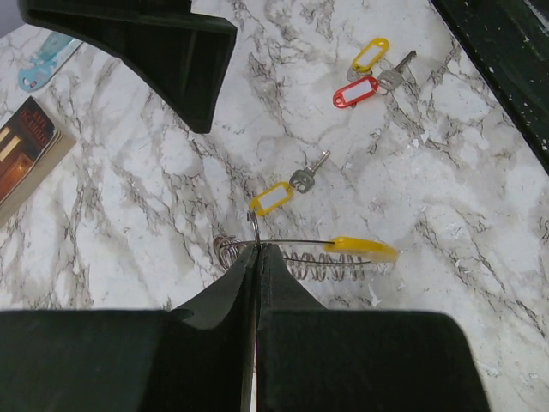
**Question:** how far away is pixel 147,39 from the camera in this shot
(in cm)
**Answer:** 18.4 cm

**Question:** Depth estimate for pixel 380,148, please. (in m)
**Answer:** 0.334 m

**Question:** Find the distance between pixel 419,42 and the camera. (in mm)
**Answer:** 355 mm

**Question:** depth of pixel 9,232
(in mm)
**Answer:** 452 mm

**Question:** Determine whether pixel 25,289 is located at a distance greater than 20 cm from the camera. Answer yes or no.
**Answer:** yes

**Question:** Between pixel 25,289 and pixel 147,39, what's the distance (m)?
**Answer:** 0.387 m

